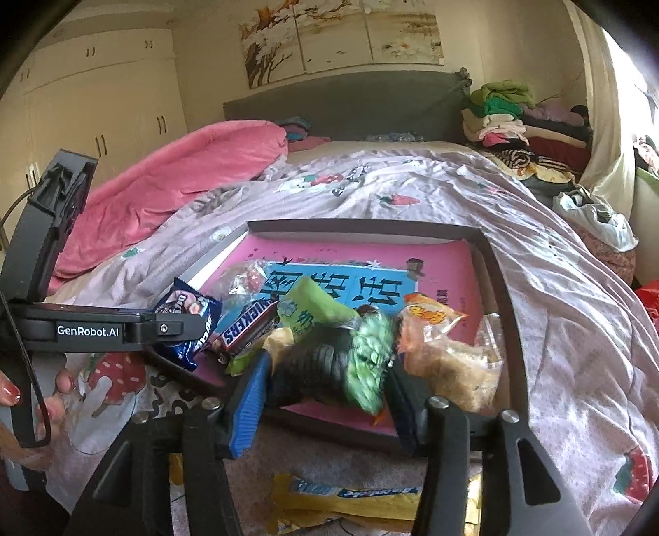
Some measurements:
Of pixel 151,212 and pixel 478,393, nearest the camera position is pixel 478,393.
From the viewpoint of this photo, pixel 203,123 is 2.10 meters away.
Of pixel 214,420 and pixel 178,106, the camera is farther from pixel 178,106.
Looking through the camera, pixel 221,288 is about 0.22 meters away.
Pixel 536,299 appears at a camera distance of 0.17 meters.
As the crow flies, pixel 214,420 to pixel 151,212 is 0.70 meters.
